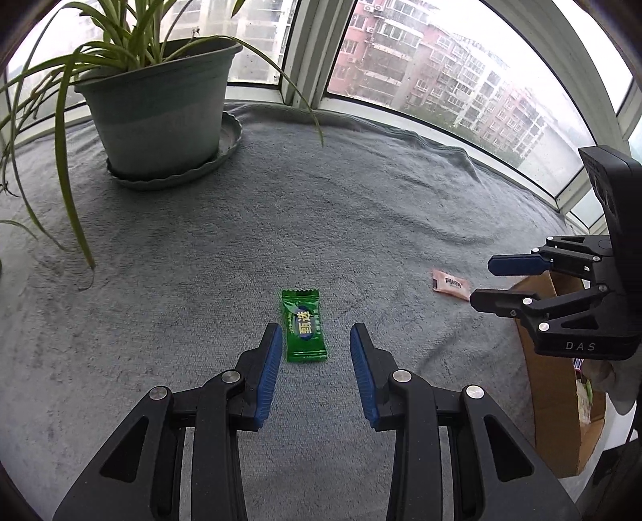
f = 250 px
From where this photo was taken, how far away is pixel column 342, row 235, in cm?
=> Maybe 20.3 cm.
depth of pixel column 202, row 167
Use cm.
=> 18.7 cm or so.
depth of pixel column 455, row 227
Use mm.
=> I'd say 254 mm.
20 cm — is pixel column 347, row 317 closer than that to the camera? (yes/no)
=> Yes
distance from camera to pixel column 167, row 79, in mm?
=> About 103 mm from the camera.
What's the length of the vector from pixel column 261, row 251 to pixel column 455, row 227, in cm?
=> Estimated: 22.0 cm.
